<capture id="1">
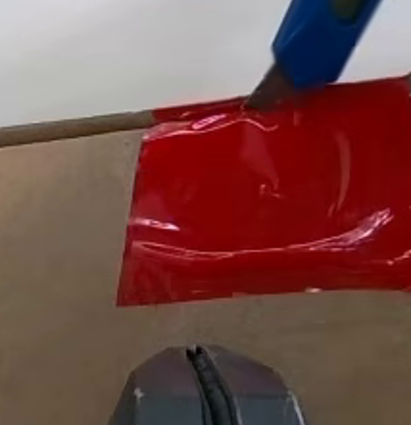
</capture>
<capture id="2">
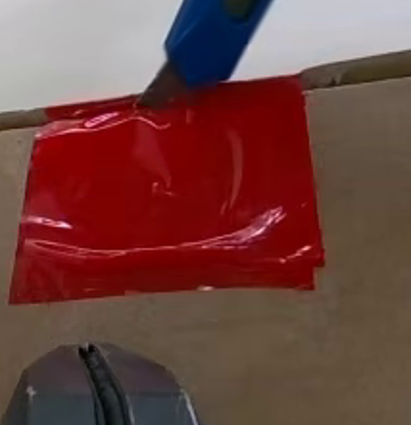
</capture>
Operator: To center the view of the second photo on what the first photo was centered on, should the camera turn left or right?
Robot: Left
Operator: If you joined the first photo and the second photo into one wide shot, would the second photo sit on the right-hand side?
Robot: Yes
